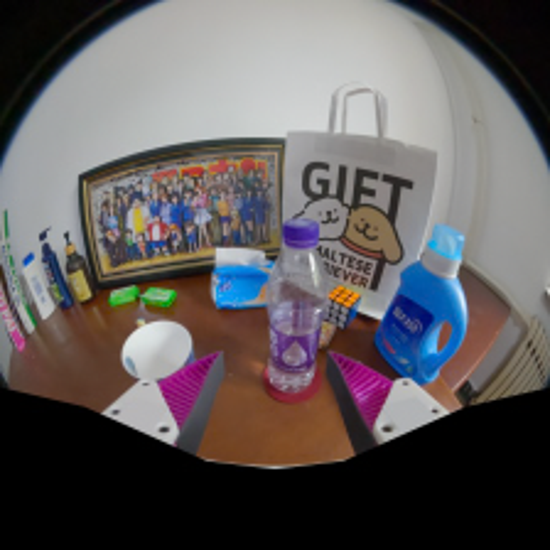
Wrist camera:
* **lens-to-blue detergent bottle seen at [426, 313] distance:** 9.3 inches
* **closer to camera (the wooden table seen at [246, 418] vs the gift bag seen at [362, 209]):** the wooden table
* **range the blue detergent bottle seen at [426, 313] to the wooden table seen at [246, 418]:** 11.1 inches
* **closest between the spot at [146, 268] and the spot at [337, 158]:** the spot at [337, 158]
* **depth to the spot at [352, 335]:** 14.9 inches
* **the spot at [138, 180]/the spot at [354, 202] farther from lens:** the spot at [138, 180]
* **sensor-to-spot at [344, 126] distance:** 12.6 inches
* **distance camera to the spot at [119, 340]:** 12.9 inches
